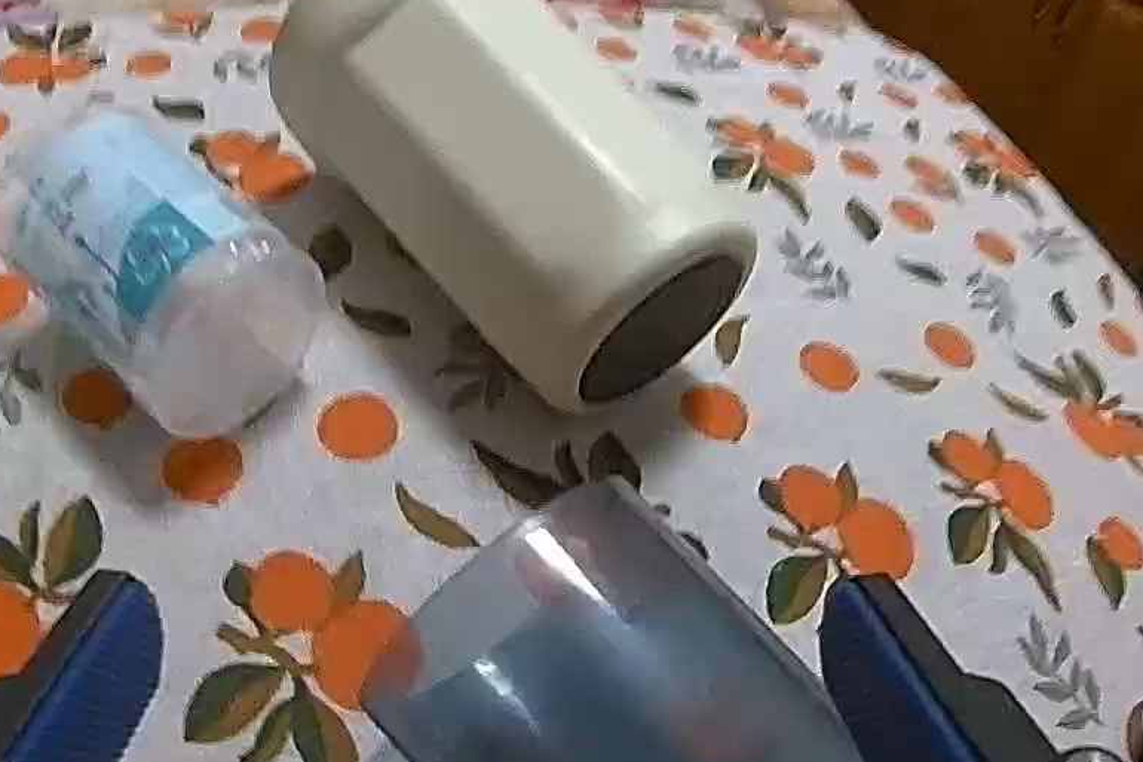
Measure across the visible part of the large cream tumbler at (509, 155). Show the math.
True size ≈ 7.2 cm
Endpoints: (408, 254), (606, 61)
Apparent size = √((606 - 408)² + (254 - 61)²) = 277 px
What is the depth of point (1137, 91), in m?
1.128
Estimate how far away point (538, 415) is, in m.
0.244
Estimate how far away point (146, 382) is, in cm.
19.3
